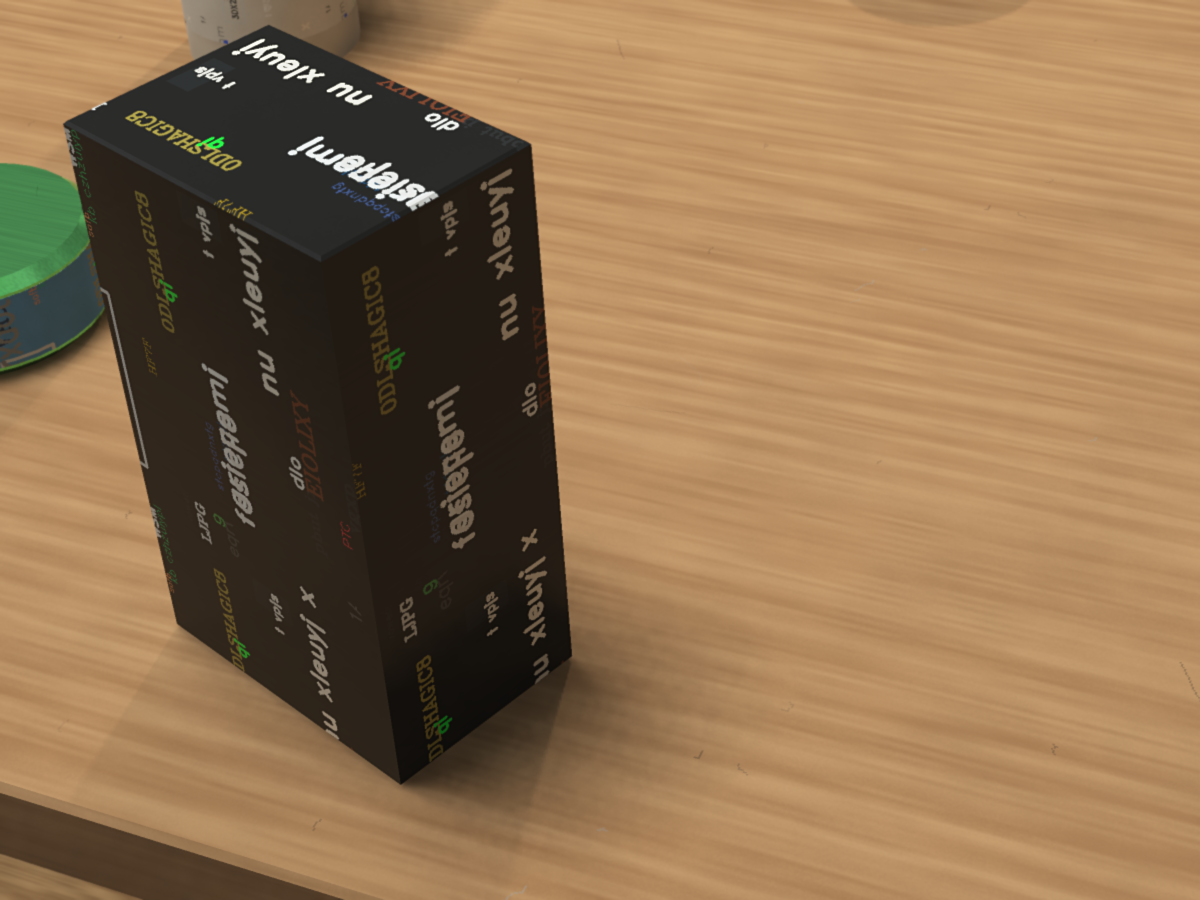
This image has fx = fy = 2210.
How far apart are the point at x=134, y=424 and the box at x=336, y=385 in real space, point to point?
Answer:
Approx. 10.5 cm
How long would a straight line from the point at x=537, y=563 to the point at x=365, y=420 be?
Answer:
Approx. 8.8 cm
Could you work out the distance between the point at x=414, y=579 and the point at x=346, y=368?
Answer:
Approx. 6.9 cm
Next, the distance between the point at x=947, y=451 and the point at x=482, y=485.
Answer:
Approx. 18.0 cm
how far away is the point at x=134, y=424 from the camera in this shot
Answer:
Approx. 56.9 cm
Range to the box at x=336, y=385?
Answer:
Approx. 48.4 cm
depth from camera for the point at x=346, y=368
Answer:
Approx. 48.2 cm
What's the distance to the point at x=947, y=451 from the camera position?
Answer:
Approx. 65.7 cm
